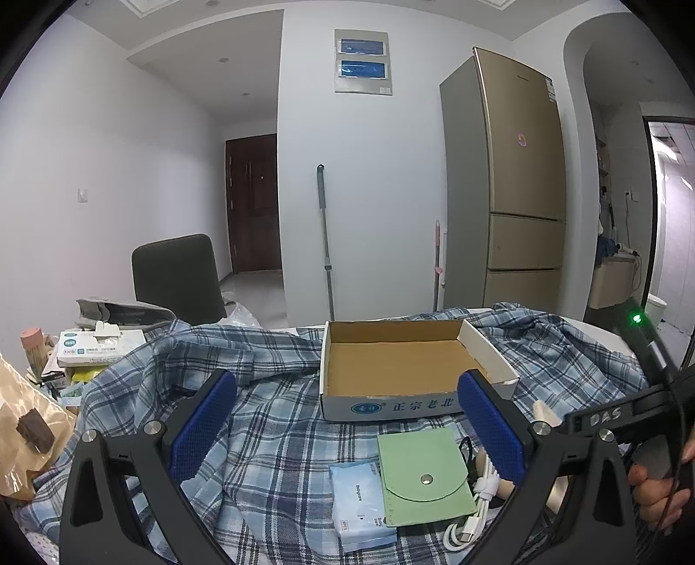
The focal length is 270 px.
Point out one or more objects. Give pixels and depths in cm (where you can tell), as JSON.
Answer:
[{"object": "coiled white charging cable", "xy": [484, 489]}, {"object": "rumpled blue-and-white plaid cloth", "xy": [278, 435], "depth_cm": 25.1}, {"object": "open shallow cardboard box", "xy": [404, 370], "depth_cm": 36.6}, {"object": "pale-green snap-flap pouch", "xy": [424, 474], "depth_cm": 17.1}, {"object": "light-blue soft tissue pack", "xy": [359, 504], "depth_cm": 15.2}]

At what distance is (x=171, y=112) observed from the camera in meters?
1.78

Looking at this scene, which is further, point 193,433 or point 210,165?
point 210,165

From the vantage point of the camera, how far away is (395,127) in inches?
49.93

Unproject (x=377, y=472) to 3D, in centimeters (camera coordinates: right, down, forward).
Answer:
(2.5, 14.5, 18.1)

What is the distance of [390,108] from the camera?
4.028ft

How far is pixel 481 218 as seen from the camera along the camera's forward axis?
1.06m

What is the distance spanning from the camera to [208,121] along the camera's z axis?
269.0 cm

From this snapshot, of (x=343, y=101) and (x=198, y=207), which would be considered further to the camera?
(x=198, y=207)

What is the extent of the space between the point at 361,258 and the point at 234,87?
8.402 feet

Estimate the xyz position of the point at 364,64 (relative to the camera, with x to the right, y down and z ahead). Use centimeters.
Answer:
(10.0, -132.0, 112.1)

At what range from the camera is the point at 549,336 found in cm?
36.3

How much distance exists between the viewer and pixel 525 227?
98.6 cm

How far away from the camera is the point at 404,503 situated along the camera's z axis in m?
0.15

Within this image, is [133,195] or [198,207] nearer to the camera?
[133,195]

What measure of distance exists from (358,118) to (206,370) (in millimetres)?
1437

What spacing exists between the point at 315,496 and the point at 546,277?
4.556ft

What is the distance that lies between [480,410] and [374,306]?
148.2cm
